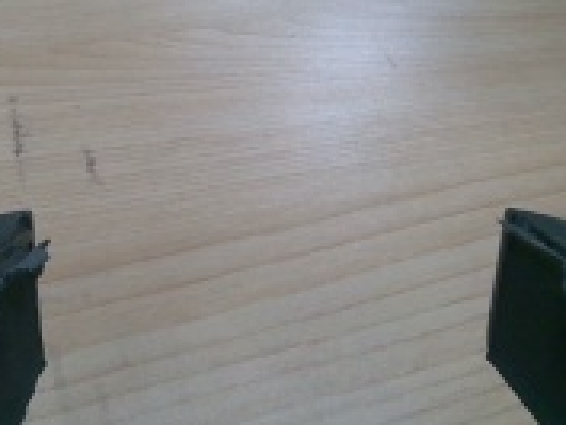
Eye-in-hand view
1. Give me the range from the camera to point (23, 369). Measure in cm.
Roughly 8.9 cm from the viewpoint.
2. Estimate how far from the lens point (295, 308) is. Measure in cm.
Around 18.3 cm.
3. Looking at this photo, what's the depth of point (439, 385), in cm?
17.5 cm or so.
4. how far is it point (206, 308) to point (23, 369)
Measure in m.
That's roughly 0.091 m.
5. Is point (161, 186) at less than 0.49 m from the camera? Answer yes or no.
yes
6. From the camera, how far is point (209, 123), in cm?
Roughly 23.0 cm from the viewpoint.
